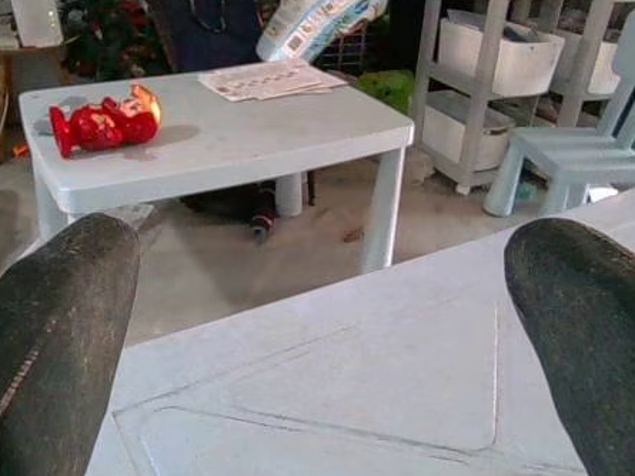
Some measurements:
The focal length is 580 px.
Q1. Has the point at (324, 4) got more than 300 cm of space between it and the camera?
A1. No

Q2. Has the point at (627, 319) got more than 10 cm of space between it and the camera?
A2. No

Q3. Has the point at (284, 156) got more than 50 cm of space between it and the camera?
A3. Yes

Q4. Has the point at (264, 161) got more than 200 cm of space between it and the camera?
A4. No

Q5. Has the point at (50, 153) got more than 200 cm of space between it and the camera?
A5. No

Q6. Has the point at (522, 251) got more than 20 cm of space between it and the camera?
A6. No

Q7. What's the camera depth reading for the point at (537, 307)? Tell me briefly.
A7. 9.3 cm, roughly.

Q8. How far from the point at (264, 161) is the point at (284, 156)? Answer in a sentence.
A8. It comes to 4.1 cm.

